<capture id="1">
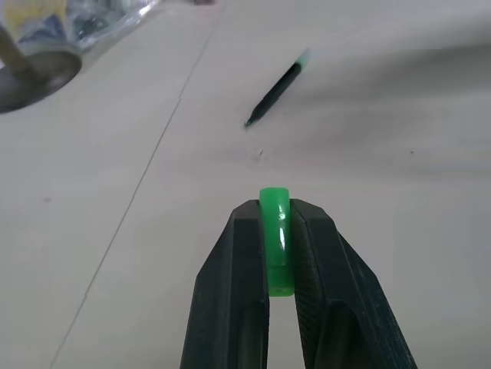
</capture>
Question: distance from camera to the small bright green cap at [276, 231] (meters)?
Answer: 0.088 m

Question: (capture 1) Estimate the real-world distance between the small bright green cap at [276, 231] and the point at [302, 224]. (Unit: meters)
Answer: 0.012 m

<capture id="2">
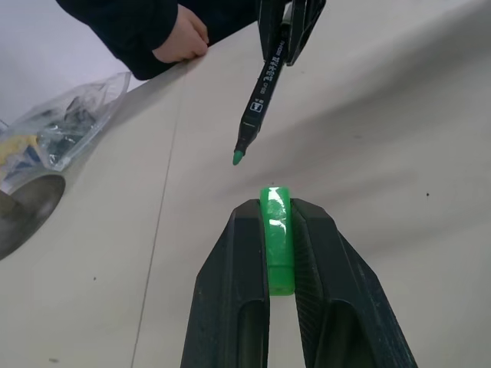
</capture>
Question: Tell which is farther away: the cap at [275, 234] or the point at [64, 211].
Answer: The point at [64, 211]

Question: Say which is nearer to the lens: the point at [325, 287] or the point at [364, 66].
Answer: The point at [325, 287]

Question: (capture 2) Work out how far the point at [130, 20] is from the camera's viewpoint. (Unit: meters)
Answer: 0.493 m

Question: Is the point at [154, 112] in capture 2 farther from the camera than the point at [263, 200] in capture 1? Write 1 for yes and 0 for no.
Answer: 1

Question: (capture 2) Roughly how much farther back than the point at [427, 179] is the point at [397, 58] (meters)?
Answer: 0.096 m

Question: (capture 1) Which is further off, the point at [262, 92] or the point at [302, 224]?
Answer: The point at [262, 92]

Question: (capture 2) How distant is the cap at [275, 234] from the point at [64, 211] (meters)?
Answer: 0.445 m

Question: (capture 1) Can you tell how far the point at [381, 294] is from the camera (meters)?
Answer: 0.063 m

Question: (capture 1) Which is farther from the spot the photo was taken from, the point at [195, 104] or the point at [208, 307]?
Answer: The point at [195, 104]

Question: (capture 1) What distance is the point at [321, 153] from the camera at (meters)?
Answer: 0.245 m

